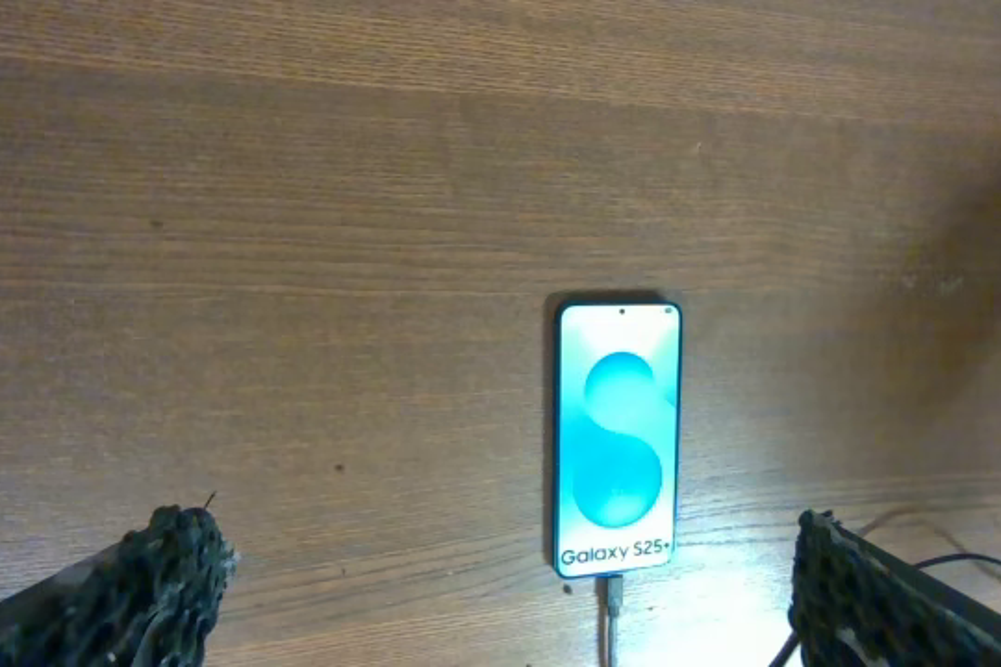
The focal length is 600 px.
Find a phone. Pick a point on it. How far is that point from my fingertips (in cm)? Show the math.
Where the fingertips would meet: pixel (513, 548), depth ≈ 9.5 cm
Phone: pixel (620, 339), depth ≈ 33.7 cm
Ahead = object depth − fingertip depth = 33.7 − 9.5 = 24.2 cm
Right of the fingertips ≈ 5.7 cm
Down from the fingertips ≈ -3.1 cm
Straight-line distance = √(ahead² + right² + down²) = √(24.2² + 5.7² + (-3.1)²) = 25.1 cm
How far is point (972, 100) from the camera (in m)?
0.406
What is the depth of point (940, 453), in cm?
42.5
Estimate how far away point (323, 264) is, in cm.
29.9
